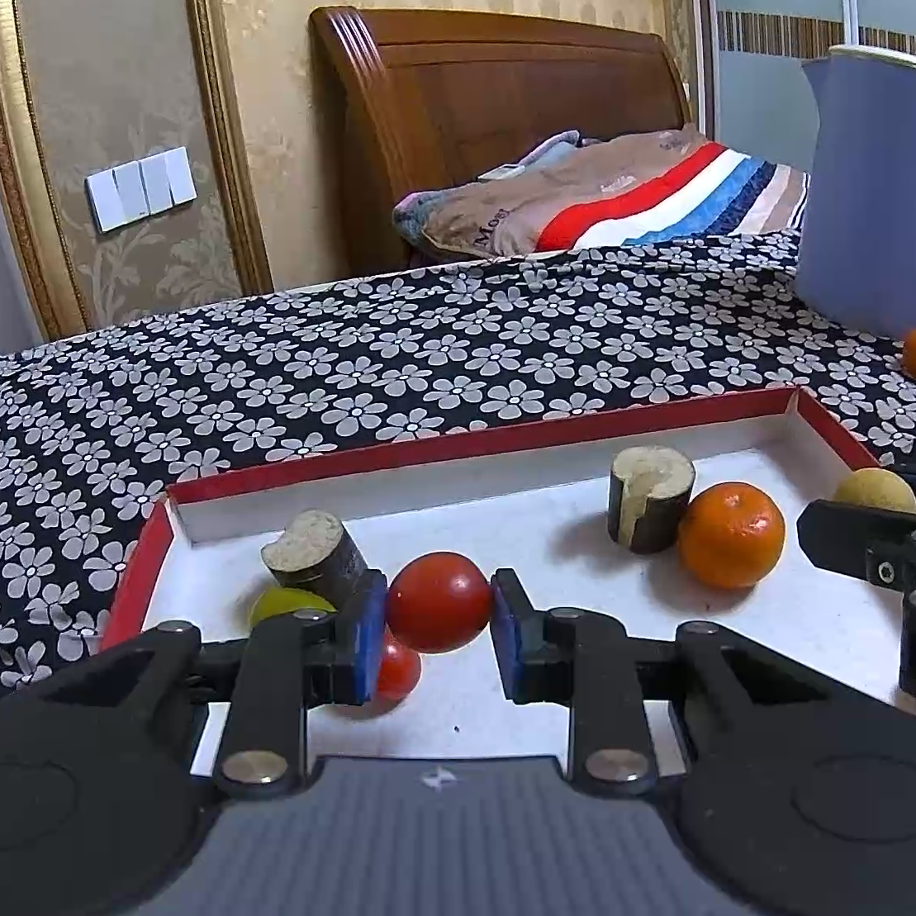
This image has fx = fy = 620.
> Given that the orange at pixel [730, 533] won't move, must the red tomato at pixel [441, 593] go left or right to reach it?
right
> Is the red tomato at pixel [441, 593] farther from the camera than the orange at pixel [730, 533]? Answer farther if so, closer if not.
closer
> Is the width of the red tomato at pixel [441, 593] larger than 5.9 centimeters? Answer yes or no.
No
